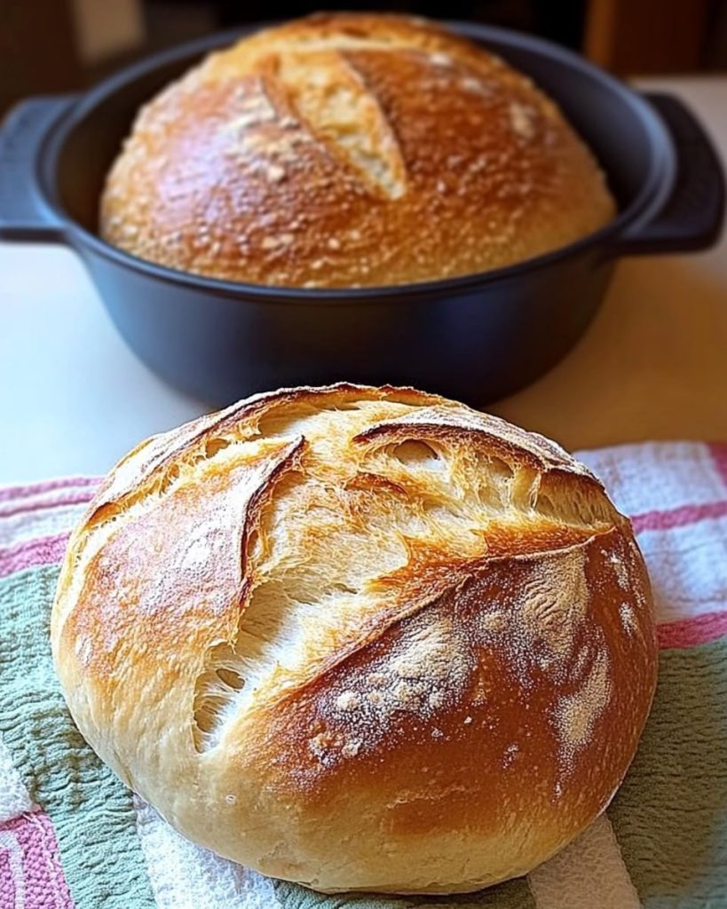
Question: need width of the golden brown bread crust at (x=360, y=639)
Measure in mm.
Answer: 215 mm.

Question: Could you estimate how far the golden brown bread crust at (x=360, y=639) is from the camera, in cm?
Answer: 60.2 cm.

